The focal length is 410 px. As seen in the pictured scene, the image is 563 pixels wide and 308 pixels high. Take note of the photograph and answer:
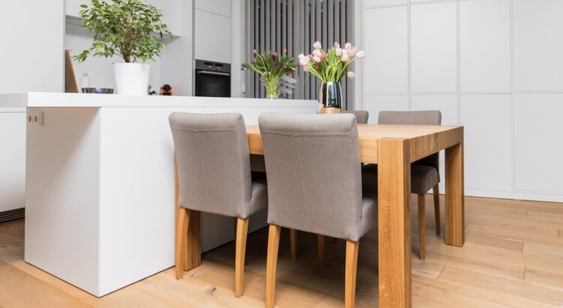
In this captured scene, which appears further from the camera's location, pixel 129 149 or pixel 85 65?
pixel 85 65

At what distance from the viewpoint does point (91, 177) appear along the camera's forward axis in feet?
5.98

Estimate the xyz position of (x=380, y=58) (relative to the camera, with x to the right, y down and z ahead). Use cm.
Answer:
(104, -100, 428)

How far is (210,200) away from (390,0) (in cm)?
326

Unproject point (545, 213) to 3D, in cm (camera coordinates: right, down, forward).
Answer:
(212, 48, 329)

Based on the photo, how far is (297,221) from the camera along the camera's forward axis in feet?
5.36

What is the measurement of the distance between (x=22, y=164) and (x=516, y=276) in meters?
3.52

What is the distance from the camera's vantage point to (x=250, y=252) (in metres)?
2.43

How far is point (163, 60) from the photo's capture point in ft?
16.1

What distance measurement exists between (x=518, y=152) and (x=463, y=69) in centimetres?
92

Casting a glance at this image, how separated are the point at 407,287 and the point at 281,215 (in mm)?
550

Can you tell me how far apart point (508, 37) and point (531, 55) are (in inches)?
10.3

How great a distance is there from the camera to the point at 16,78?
3.17m

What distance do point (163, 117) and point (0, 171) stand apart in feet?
6.24

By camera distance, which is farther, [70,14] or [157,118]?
[70,14]

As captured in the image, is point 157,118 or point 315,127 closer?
point 315,127

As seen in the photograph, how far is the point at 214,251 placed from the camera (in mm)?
2436

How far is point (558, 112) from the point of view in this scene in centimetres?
361

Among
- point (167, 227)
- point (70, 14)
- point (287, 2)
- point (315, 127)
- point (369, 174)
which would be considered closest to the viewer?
point (315, 127)

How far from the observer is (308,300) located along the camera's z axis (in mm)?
1800

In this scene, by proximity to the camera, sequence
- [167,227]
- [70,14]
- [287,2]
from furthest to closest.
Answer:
[287,2]
[70,14]
[167,227]

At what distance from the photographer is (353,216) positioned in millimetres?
1505

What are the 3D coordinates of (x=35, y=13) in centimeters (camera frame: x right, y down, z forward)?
(-195, -112, 324)
